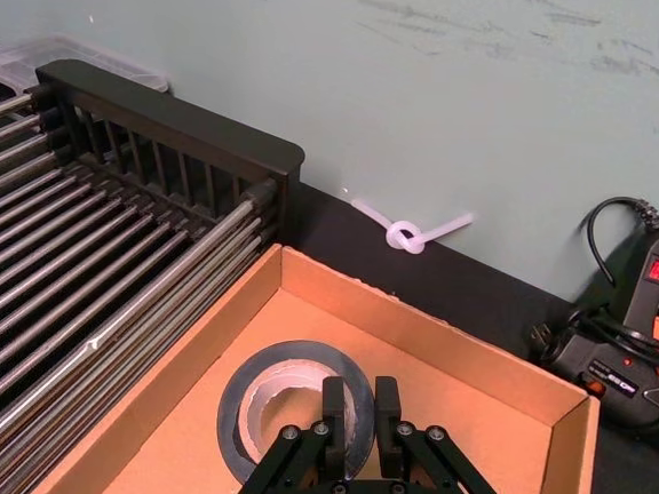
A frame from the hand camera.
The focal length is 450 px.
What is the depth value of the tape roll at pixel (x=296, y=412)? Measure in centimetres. 25.0 cm.
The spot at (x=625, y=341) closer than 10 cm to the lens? No.
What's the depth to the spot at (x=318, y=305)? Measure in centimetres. 30.2 cm.
